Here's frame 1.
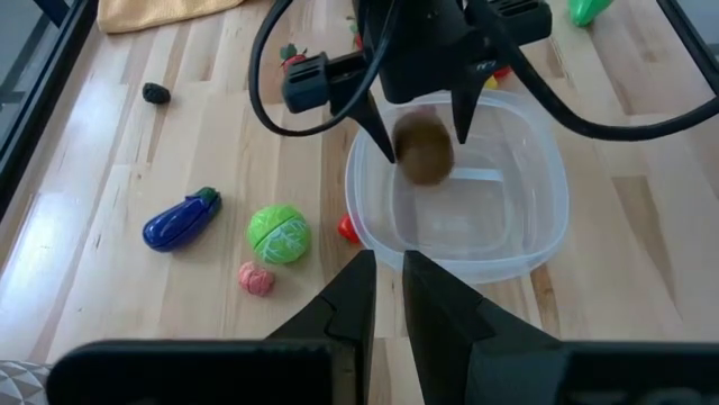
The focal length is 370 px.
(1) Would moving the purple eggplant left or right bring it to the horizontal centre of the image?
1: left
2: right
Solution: 2
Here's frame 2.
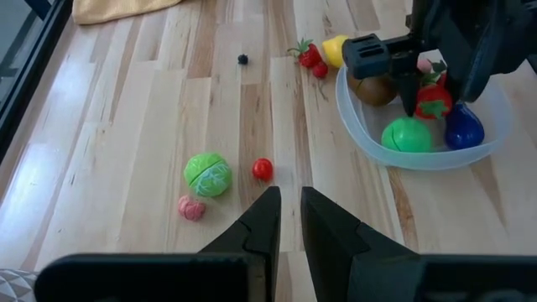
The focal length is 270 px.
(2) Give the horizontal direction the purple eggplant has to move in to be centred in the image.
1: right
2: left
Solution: 2
